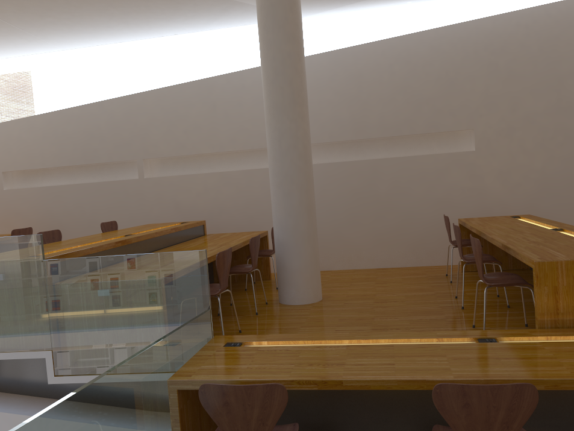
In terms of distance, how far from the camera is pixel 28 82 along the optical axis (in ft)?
25.0

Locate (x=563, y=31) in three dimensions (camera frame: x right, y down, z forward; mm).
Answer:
(3202, -2135, 6232)

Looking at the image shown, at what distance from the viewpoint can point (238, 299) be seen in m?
5.53

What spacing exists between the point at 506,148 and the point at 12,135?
6.68m

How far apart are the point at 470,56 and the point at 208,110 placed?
334 centimetres

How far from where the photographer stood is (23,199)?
301 inches

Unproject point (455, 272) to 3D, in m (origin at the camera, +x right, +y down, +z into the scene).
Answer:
(1.92, 0.65, 6.11)

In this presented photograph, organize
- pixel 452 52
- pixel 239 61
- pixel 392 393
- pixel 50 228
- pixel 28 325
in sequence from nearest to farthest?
pixel 392 393 → pixel 28 325 → pixel 452 52 → pixel 239 61 → pixel 50 228

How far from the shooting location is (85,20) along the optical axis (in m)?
6.41

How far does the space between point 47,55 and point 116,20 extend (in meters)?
1.72

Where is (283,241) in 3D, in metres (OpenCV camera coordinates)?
(-0.03, 0.25, 5.06)

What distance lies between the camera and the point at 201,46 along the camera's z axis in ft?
23.4

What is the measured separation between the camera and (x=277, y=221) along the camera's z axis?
5.09 m

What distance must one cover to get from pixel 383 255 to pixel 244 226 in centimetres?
184

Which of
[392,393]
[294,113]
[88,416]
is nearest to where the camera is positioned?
[88,416]

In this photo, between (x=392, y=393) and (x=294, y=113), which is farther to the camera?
(x=294, y=113)

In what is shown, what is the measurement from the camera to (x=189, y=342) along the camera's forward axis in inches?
119

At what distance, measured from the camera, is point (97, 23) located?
21.4 feet

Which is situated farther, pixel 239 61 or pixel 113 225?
pixel 239 61

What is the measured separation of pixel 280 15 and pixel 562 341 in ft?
11.8

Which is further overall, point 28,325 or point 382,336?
point 28,325

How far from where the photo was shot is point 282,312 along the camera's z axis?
4808mm

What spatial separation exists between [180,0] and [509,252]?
14.7ft
